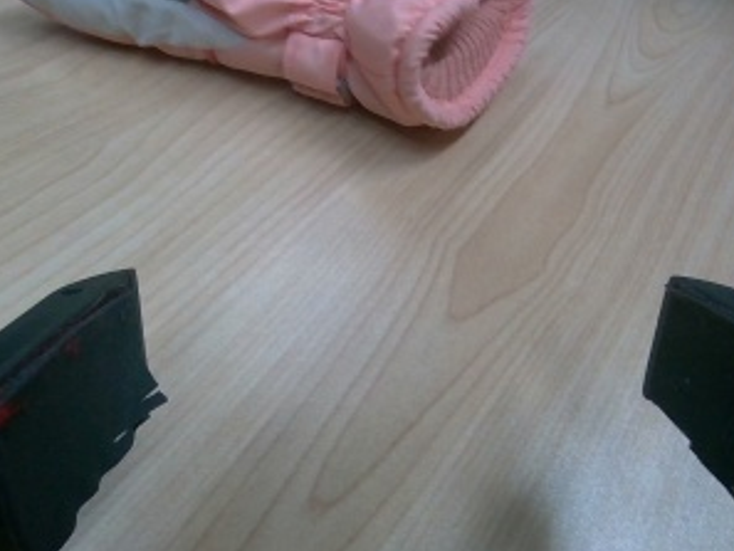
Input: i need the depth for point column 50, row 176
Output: 16.7 cm
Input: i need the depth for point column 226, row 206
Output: 16.3 cm
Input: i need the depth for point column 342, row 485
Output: 11.2 cm
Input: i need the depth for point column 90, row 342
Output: 7.2 cm
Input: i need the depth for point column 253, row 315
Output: 13.9 cm
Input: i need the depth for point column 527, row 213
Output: 16.9 cm
